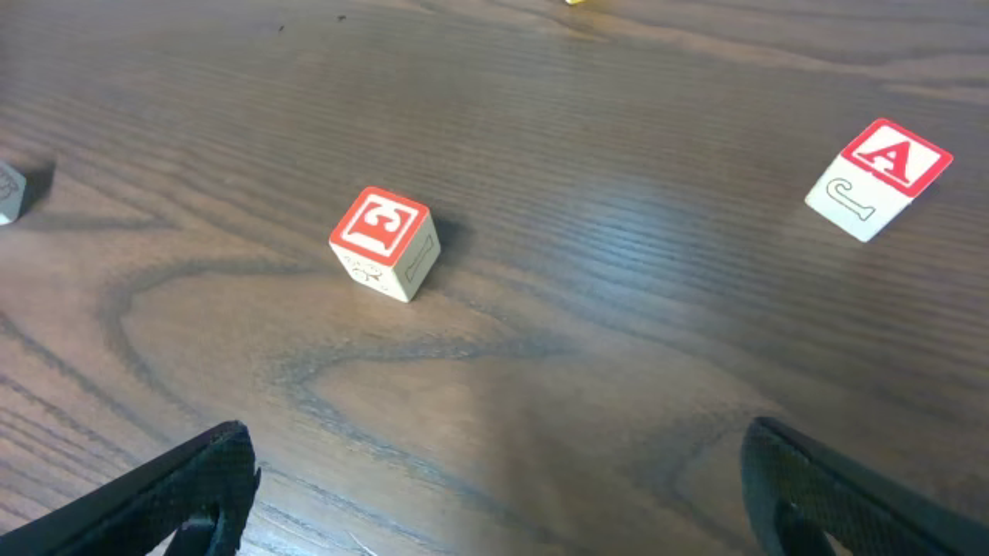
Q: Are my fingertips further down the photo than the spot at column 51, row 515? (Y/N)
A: N.
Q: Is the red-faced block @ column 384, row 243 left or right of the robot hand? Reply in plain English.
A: Aligning the TCP with the red-faced block @ column 384, row 243 requires a shift to the left.
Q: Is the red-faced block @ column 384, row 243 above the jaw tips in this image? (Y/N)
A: Y.
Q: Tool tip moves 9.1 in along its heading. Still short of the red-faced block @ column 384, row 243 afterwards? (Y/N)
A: N
